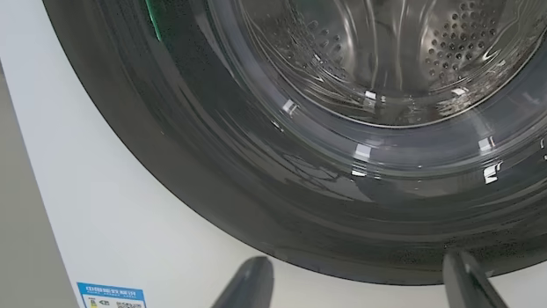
> Is the camera closer to the surface at <236, 256> than to the washing machine door at <222, 165>?
Options: Yes | No
No
> Less than 70 cm between the lens and the surface at <242, 99>?
Options: Yes | No
Yes
> So how far away from us is the surface at <442, 40> in this picture?
Options: 20.3 cm | 11.9 cm | 34.5 cm
34.5 cm
> distance from camera to the surface at <4, 291>?
Options: 101.0 cm | 62.0 cm
62.0 cm
